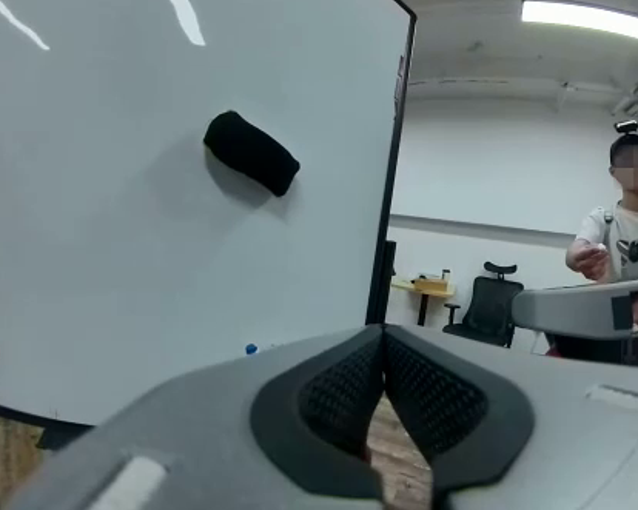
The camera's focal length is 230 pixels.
(1) does pixel (339, 122) exceed 65 centimeters in distance from the camera
A: No B: Yes
Solution: A
(2) Checking: how far is the black eraser at pixel (253, 151) from my camera right now?
A: 26 centimeters B: 8 centimeters C: 14 centimeters
Solution: A
(3) Distance between the black eraser at pixel (253, 151) and pixel (211, 261) please
A: 14 centimeters B: 8 centimeters C: 4 centimeters
Solution: A
(4) If I'm looking through this camera, how far away is pixel (211, 261)?
A: 58 centimeters B: 15 centimeters C: 8 centimeters D: 30 centimeters
Solution: D
(5) Tell me how far into the scene pixel (584, 122) sits, measured from the camera.
A: 16 centimeters B: 33 centimeters C: 133 centimeters D: 66 centimeters
Solution: C
(6) Say which is nearer to the lens: pixel (275, 318) or pixel (199, 73).
A: pixel (199, 73) B: pixel (275, 318)
Solution: A
(7) What distance is pixel (262, 231) from the camera at?
A: 155 centimeters B: 32 centimeters C: 339 centimeters D: 71 centimeters
Solution: B
